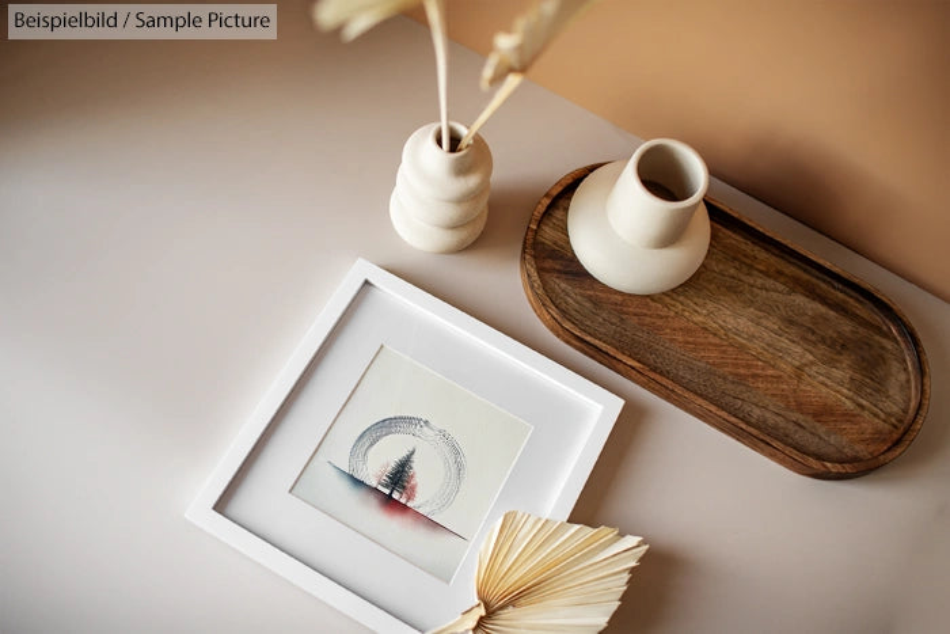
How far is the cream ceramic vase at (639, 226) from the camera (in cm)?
69.0
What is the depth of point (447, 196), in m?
0.657
